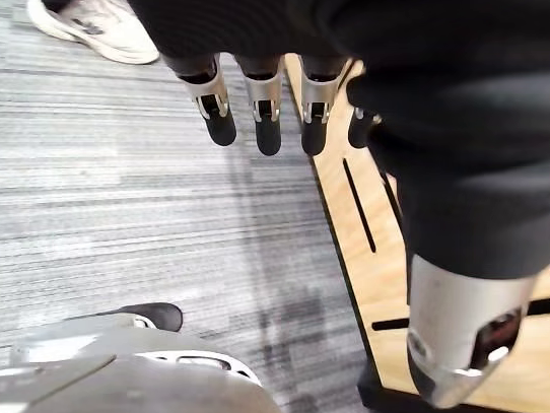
Q1. Is it the spot at pixel [481, 111] or the spot at pixel [147, 389] that's closer to the camera?
A1. spot at pixel [481, 111]

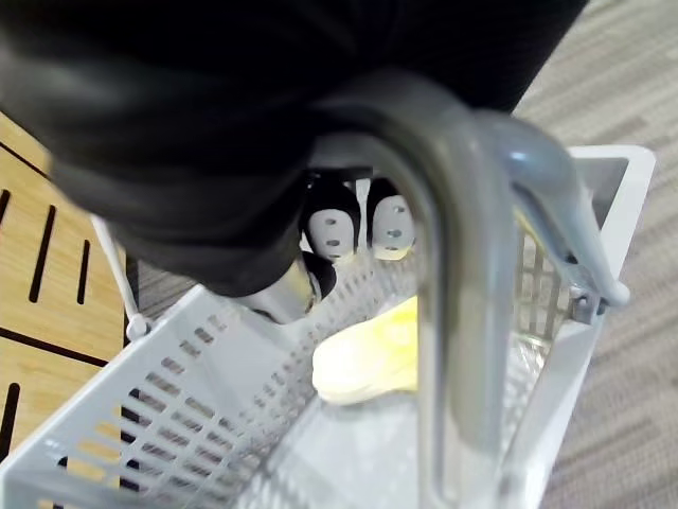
Q2. Is it the spot at pixel [585, 347] or the spot at pixel [293, 395] that's closer to the camera?
A2. spot at pixel [585, 347]

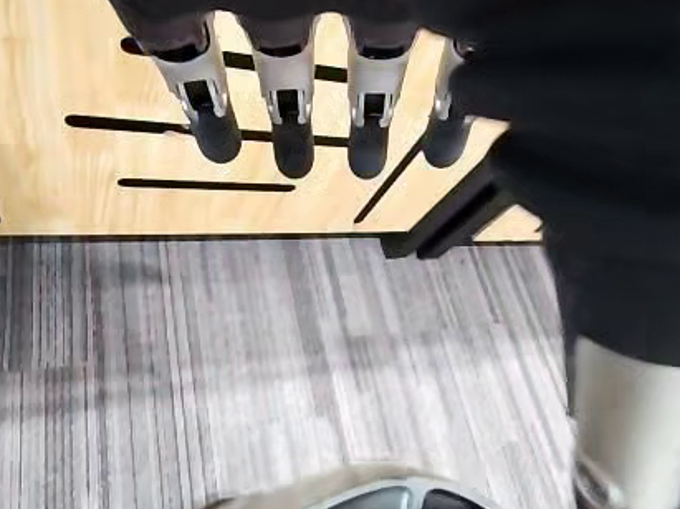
Q3. Is it the spot at pixel [659, 389] or the spot at pixel [429, 316] that's closer to the camera?
A3. spot at pixel [659, 389]

